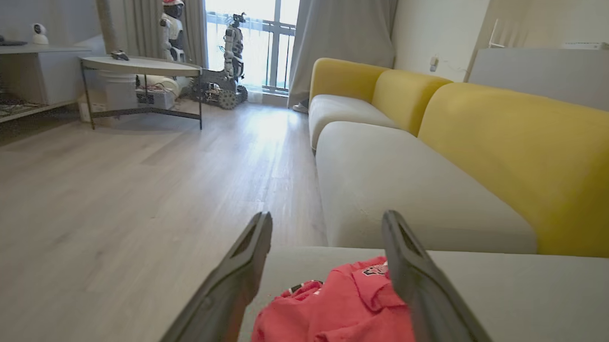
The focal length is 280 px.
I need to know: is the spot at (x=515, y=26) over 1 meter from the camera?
yes
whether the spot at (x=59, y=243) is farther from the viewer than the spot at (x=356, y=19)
no
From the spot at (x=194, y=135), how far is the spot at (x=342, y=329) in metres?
~2.11 meters
